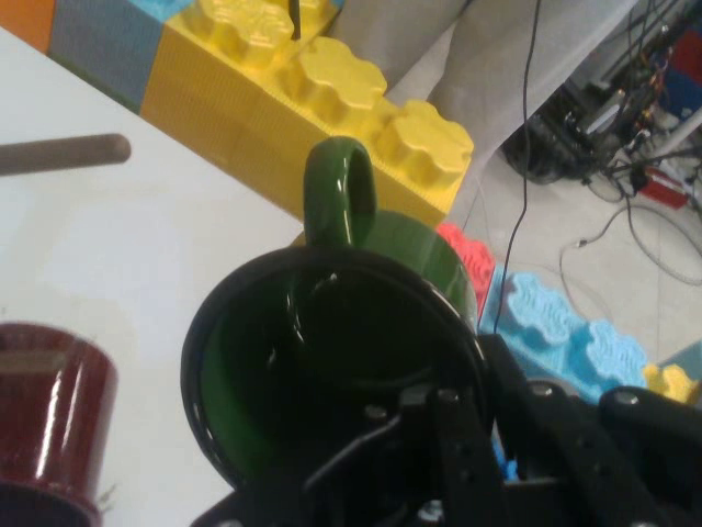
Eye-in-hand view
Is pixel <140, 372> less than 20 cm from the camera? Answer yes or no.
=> no
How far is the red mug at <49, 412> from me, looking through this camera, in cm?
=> approximately 30.6 cm
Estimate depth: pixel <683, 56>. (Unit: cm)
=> approximately 227.0 cm
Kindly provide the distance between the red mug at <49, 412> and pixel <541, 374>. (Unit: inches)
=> approximately 33.6 in
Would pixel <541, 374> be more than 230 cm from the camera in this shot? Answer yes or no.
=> no
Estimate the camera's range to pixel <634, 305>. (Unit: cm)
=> approximately 188.6 cm
